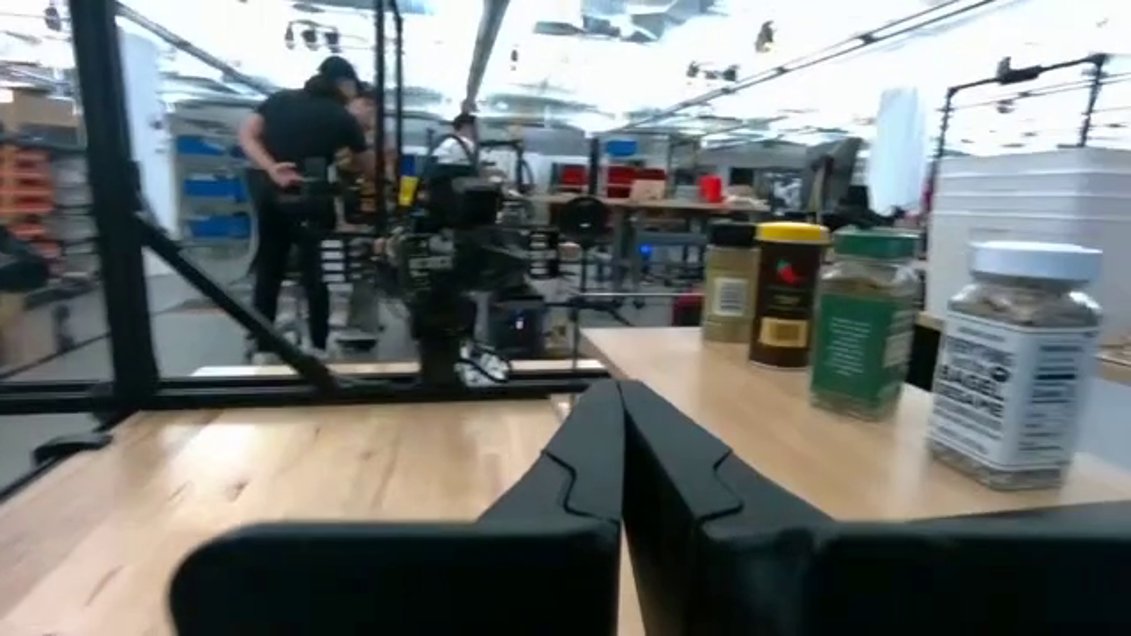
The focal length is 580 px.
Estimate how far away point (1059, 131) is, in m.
3.284
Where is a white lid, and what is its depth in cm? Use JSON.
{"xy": [1054, 262], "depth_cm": 24.1}
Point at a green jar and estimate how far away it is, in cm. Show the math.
Location: (870, 280)
Edge pixels: (817, 318), (912, 328)
Span in pixels = √((912 − 817)² + (328 − 318)²) = 96 px
Physical span ≈ 5.6 cm
Depth = focal length × physical span ÷ span in pixels = 580 × 5.6 ÷ 96 = 33.8 cm
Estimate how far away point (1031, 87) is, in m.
3.394
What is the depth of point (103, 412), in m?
0.688
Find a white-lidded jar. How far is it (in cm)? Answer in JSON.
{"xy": [1015, 368], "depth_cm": 24.9}
